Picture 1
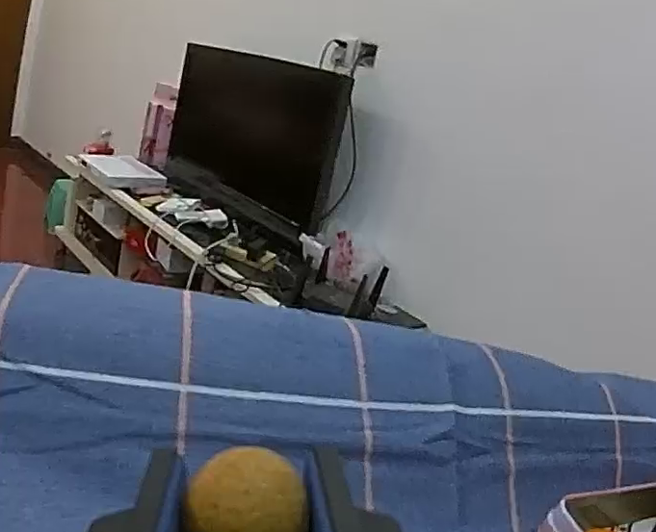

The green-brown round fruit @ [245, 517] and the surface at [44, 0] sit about 4.39m from each other.
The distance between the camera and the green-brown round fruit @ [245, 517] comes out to 0.10m.
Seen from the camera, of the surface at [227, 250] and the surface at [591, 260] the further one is the surface at [227, 250].
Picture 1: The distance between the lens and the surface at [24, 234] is 2.50m.
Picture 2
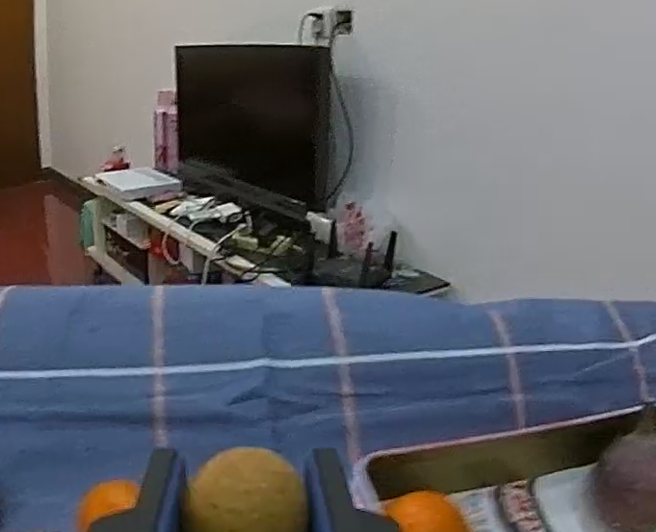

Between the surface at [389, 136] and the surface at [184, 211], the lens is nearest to the surface at [389, 136].
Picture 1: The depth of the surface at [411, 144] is 1.53m.
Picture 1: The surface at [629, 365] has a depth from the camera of 1.13m.
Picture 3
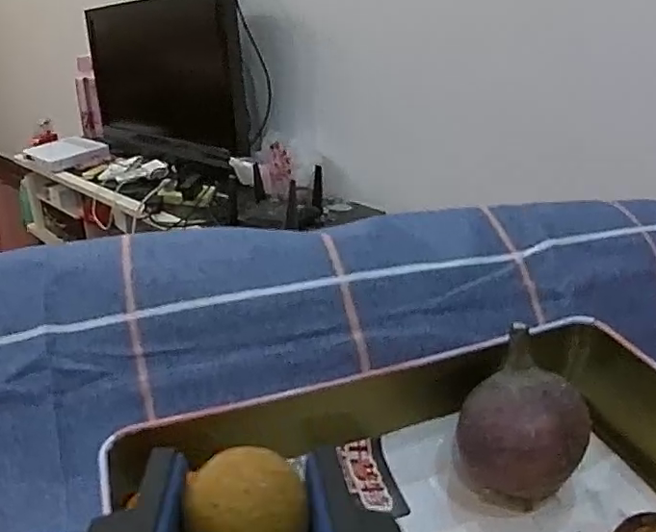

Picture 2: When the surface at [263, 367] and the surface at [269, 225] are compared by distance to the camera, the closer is the surface at [263, 367].
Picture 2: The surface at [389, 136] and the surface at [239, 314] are 1.30m apart.
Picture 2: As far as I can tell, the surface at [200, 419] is 0.26m from the camera.
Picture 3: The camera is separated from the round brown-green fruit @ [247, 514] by 0.10m.
